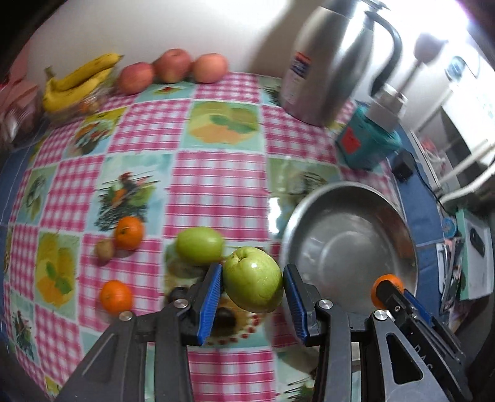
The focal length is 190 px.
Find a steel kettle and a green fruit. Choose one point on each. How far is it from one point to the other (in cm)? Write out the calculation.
Steel kettle: at (324, 73), depth ≈ 20.8 cm
Green fruit: at (200, 246), depth ≈ 16.8 cm
Gap across the image ≈ 28.9 cm
Depth gap = 20.8 - 16.8 = 4.0 cm
Distance = √(gap across the image² + depth gap²) = √(28.9² + 4.0²) = 29.2 cm
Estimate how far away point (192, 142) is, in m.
0.246
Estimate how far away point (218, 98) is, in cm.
28.8
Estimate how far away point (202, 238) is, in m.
0.171
